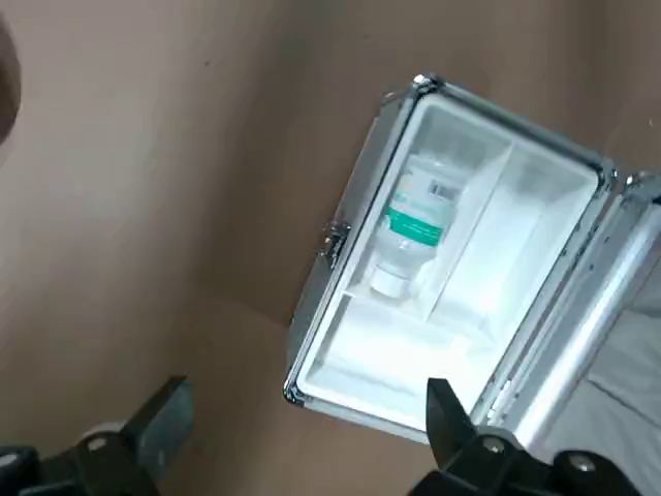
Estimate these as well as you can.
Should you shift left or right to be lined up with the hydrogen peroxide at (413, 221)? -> right
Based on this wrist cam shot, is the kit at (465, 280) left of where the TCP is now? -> no
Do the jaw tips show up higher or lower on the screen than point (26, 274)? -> lower
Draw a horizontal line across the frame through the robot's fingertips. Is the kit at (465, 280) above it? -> yes
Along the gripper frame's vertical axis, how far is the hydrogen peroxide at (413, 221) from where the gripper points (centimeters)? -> up 5.7 centimeters
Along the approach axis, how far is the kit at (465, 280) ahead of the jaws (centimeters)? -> roughly 17.4 centimeters
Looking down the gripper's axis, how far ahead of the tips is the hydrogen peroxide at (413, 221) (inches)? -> roughly 4.7 inches
